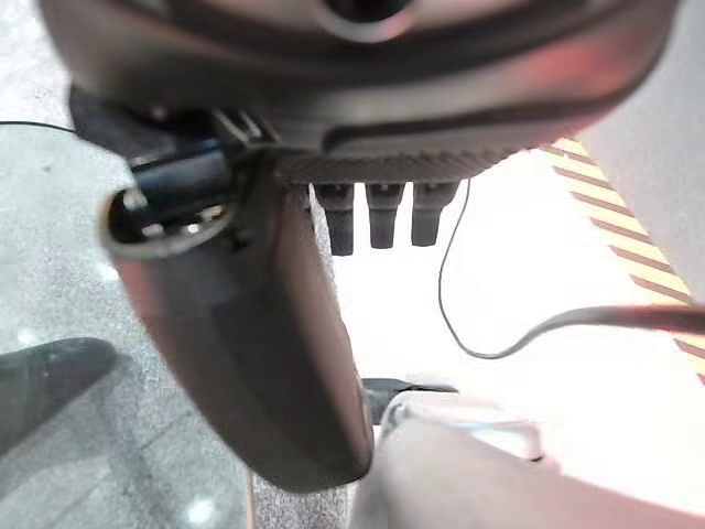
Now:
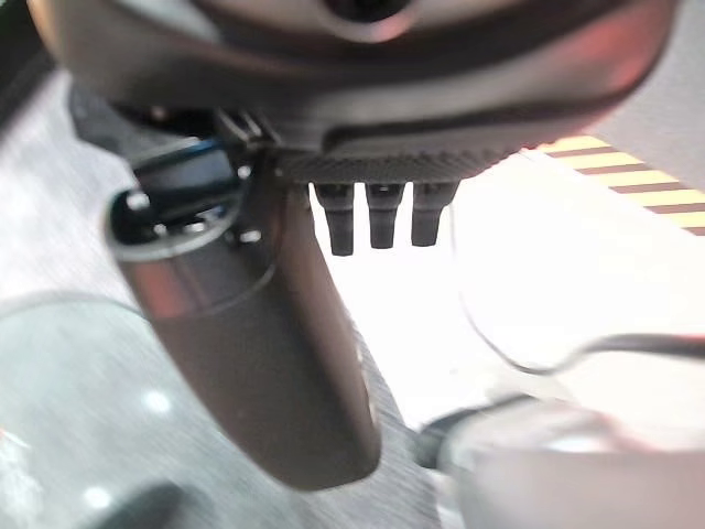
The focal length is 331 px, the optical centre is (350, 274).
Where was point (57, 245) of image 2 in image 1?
hidden
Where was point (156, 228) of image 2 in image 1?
on the gripper
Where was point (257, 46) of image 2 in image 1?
on the gripper
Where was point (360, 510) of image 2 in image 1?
hidden
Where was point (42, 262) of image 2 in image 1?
[54, 116]
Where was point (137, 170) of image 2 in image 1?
on the gripper
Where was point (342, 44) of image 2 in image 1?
on the gripper
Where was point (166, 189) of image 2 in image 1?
on the gripper
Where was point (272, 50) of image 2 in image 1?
on the gripper
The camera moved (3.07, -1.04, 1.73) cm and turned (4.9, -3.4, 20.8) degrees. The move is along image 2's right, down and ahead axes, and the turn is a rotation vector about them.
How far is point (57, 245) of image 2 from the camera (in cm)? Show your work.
Same point in image 1: hidden, so can't triangulate
Depth ≈ 69.6 cm
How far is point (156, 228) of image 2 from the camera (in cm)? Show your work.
Same point in image 1: it moves with the camera, so can't triangulate
Depth ≈ 5.8 cm
